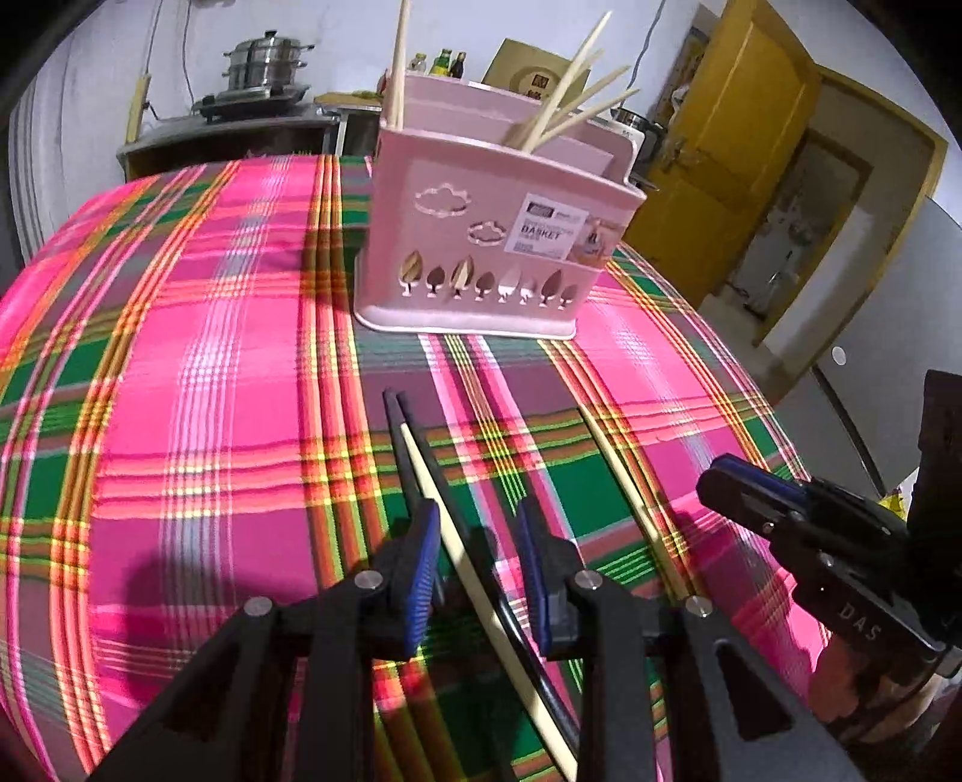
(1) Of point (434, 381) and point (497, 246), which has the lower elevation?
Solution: Point (434, 381) is lower.
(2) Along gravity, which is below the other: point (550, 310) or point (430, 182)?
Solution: Point (550, 310) is lower.
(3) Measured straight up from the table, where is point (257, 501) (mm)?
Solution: Its height is 0 millimetres.
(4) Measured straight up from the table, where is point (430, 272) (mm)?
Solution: It's 36 millimetres up.
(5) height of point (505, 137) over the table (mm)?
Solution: It's 109 millimetres up.
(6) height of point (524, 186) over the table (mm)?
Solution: It's 93 millimetres up.
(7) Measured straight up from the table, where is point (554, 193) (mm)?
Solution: It's 93 millimetres up.
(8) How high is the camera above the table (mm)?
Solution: The camera is at 135 millimetres.
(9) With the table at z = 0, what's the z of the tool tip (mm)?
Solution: The tips are 16 millimetres up.
